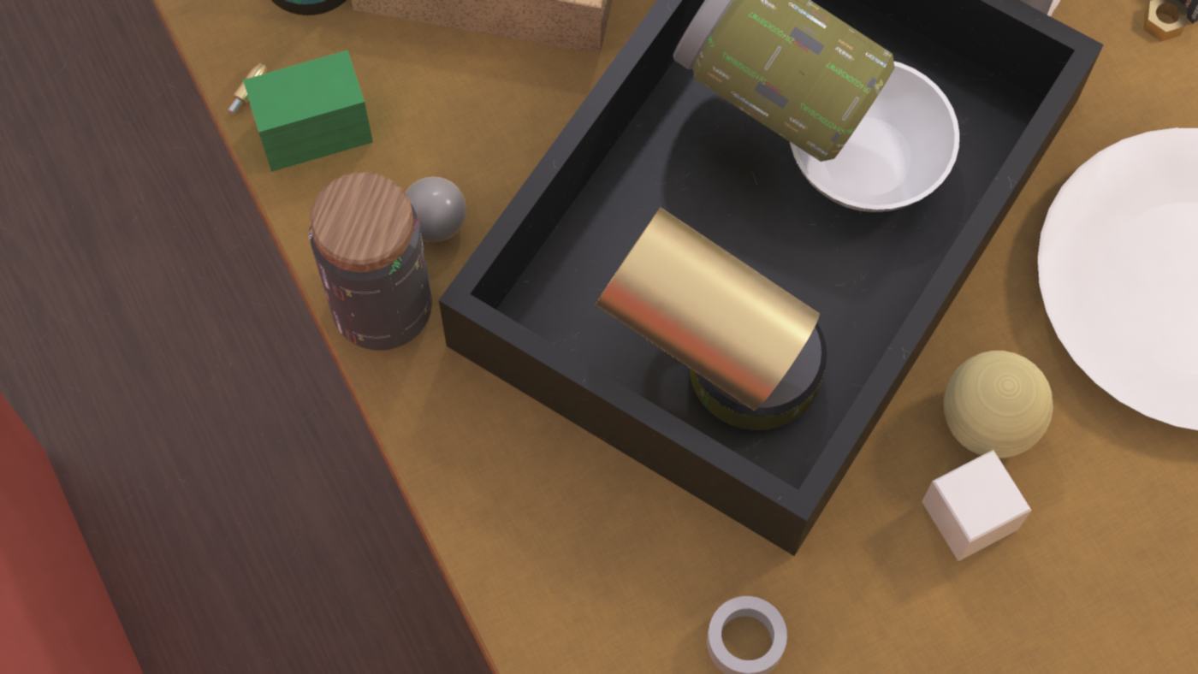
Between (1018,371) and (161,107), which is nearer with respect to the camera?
(1018,371)

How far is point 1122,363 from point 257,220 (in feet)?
3.60

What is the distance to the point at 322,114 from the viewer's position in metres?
1.30

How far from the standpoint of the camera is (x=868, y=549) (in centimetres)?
125.0

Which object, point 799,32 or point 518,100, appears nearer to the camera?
point 799,32

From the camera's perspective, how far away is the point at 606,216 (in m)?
1.33

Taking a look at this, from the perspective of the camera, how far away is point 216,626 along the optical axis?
6.431 feet

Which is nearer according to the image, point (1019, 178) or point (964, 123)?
point (1019, 178)

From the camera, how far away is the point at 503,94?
1369mm

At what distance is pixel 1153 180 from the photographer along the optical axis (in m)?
1.34

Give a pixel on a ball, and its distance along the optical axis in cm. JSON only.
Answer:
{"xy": [437, 208], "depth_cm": 129.1}

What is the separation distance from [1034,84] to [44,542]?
0.87 metres

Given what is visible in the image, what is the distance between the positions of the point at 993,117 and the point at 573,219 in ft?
0.96

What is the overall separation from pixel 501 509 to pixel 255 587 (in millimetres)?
781

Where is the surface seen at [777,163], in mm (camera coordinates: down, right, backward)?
(-116, 119, -1347)

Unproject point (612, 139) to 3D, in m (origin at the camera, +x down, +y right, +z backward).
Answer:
(-0.131, 0.009, -1.341)

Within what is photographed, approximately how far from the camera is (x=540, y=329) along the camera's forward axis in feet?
4.27

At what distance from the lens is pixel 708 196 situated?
133.8cm
